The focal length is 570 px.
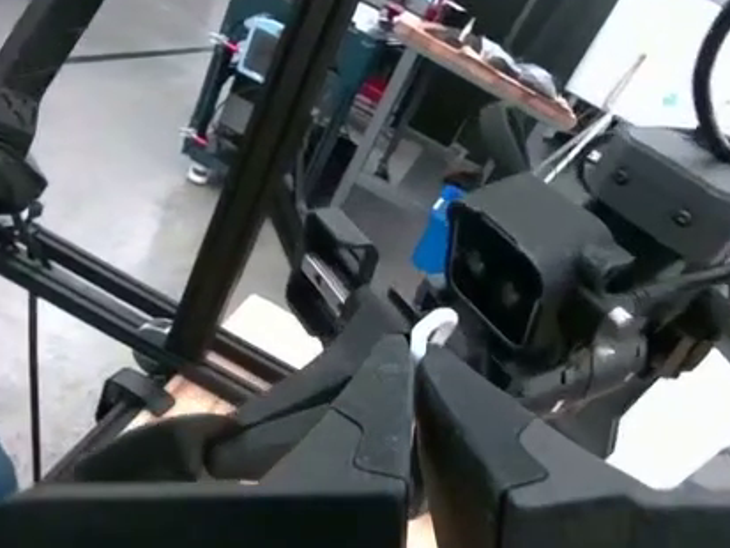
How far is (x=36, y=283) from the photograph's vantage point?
56.1cm

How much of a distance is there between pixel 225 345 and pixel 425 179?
228.5 cm

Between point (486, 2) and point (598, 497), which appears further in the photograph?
point (486, 2)

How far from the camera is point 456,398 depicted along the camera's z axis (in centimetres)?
8.1

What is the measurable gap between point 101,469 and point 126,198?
7.059 ft

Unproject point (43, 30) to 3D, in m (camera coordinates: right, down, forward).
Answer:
(-0.298, -0.225, 0.519)

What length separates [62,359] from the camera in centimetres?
142.7

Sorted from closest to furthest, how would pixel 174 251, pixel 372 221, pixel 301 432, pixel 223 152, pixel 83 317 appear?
pixel 301 432
pixel 83 317
pixel 174 251
pixel 223 152
pixel 372 221

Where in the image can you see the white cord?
(432, 324)

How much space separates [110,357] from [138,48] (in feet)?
8.466

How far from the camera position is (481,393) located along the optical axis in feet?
0.269

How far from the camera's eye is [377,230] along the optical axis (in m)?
2.748

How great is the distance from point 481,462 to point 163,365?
1.753 ft

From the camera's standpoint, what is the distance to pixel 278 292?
209.3 centimetres

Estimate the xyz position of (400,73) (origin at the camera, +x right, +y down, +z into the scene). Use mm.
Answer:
(132, -752, 2133)

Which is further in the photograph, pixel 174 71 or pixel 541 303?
pixel 174 71

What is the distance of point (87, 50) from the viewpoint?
10.038 ft

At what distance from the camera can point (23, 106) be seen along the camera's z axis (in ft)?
1.687
